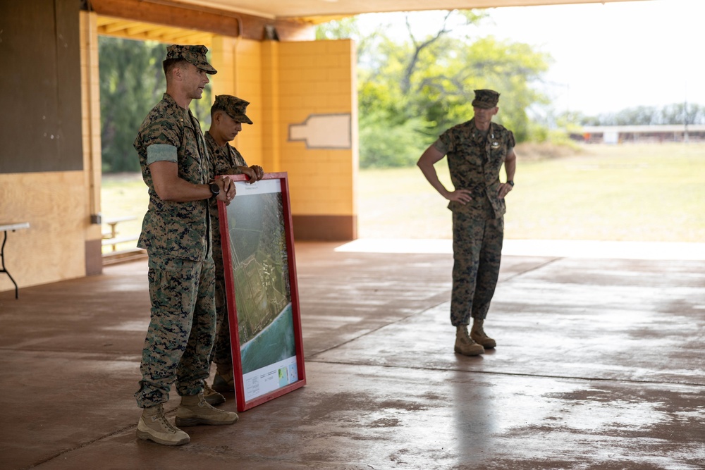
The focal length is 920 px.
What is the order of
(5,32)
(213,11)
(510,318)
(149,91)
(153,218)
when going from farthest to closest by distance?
1. (149,91)
2. (213,11)
3. (5,32)
4. (510,318)
5. (153,218)

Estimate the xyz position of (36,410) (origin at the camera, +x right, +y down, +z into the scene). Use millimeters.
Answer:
(-1730, 960, 5039)

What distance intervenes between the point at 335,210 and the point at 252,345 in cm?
937

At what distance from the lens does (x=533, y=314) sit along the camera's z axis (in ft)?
25.6

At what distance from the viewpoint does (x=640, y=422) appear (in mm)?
4641

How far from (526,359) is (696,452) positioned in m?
1.97

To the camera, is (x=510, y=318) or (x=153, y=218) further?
(x=510, y=318)

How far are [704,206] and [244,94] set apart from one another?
1192 cm

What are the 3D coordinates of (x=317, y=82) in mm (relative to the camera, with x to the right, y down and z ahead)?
(-541, -2370, 14266)

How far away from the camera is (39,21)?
9.95 metres

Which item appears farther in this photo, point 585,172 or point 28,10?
point 585,172

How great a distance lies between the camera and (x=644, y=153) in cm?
2230

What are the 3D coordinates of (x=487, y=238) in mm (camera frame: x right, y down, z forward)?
(931, 24, 6352)

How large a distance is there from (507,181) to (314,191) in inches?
319

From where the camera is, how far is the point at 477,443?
171 inches

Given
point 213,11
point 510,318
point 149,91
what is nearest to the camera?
point 510,318

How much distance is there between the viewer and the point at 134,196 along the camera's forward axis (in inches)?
973

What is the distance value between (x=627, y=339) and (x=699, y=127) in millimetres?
16056

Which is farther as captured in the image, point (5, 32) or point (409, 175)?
point (409, 175)

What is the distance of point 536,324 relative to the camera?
24.1 feet

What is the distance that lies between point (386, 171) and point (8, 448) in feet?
70.8

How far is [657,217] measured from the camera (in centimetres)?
2061

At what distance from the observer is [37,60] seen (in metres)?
9.91
